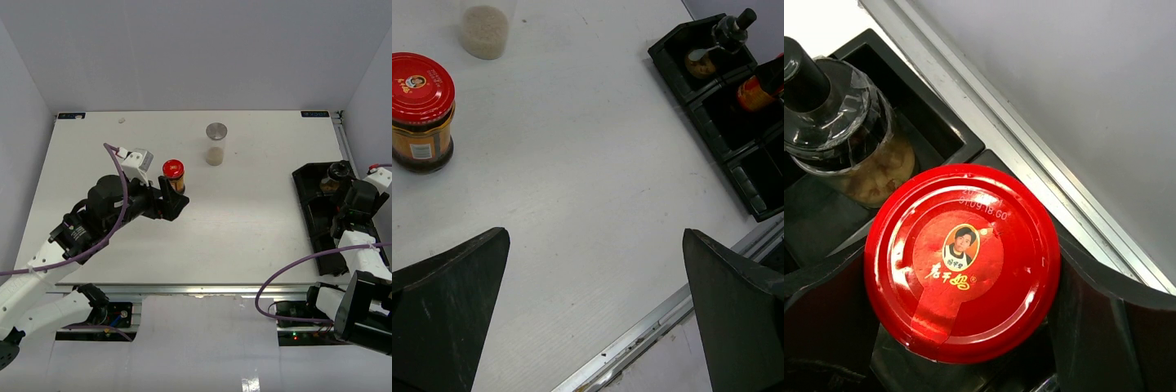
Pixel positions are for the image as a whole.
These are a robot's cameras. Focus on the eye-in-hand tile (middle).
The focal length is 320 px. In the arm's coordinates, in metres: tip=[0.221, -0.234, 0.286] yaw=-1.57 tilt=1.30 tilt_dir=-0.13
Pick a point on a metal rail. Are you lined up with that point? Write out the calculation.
Metal rail: pixel (677, 306)
Going straight down, the gripper lands at: (498, 290)
Error right in the picture ≈ 0.253 m
Error up in the picture ≈ -0.008 m
Picture right, in the arm's axes = (cos(yaw), sin(yaw)) = (cos(-1.57), sin(-1.57)) = (0.001, -1.000)
Picture up, in the arm's axes = (-sin(yaw), cos(yaw)) = (1.000, 0.001)
Move = error right · picture right + error up · picture up = 0.253 · (0.001, -1.000) + (-0.008) · (1.000, 0.001) = (-0.008, -0.253) m
Goal = tip + move = (0.221, -0.234) + (-0.008, -0.253) = (0.213, -0.487) m
Length of the move = √((-0.008)² + (-0.253)²) = 0.253 m
Lined up (within 0.02 m)? 0.253 ≥ 0.02, so no
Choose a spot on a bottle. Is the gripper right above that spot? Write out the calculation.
Bottle: pixel (410, 110)
Going straight down, the gripper lands at: (498, 290)
Error right in the picture ≈ -0.110 m
Error up in the picture ≈ 0.123 m
Picture right, in the arm's axes = (cos(yaw), sin(yaw)) = (cos(-1.57), sin(-1.57)) = (0.001, -1.000)
Picture up, in the arm's axes = (-sin(yaw), cos(yaw)) = (1.000, 0.001)
Move = error right · picture right + error up · picture up = -0.110 · (0.001, -1.000) + 0.123 · (1.000, 0.001) = (0.123, 0.110) m
Goal = tip + move = (0.221, -0.234) + (0.123, 0.110) = (0.344, -0.124) m
Length of the move = √(0.123² + 0.110²) = 0.165 m
Lined up (within 0.02 m)? 0.165 ≥ 0.02, so no
